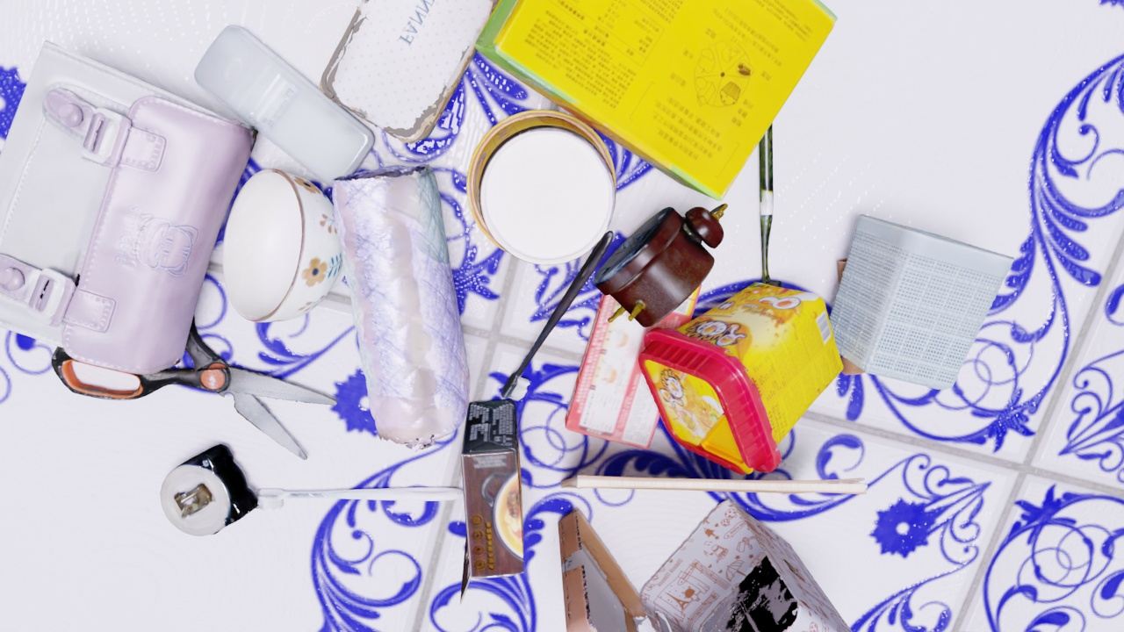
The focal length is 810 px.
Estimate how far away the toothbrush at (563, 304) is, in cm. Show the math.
Edges: (611, 231), (502, 398)
True span parallel to the image plane ≈ 15.9 cm
Apparent span = sqrt((611 - 502)^2 + (398 - 231)^2) = 199 px
Depth = focal length * true span / apparent span = 810 * 15.9 / 199 = 64.7 cm
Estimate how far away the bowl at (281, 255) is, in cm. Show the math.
Edges: (280, 170), (280, 321)
True span parallel to the image plane ≈ 11.4 cm
Apparent span = 321 - 170 = 151 px
Depth = focal length * true span / apparent span = 810 * 11.4 / 151 = 61.2 cm
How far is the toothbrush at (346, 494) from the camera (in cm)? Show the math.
Edges: (258, 499), (462, 496)
True span parallel to the image plane ≈ 17.6 cm
Apparent span = sqrt((462 - 258)^2 + (499 - 496)^2) = 204 px
Depth = focal length * true span / apparent span = 810 * 17.6 / 204 = 69.9 cm
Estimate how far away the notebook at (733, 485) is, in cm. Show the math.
Edges: (561, 483), (866, 486)
True span parallel to the image plane ≈ 24.5 cm
Apparent span = sqrt((866 - 561)^2 + (486 - 483)^2) = 305 px
Depth = focal length * true span / apparent span = 810 * 24.5 / 305 = 65.1 cm
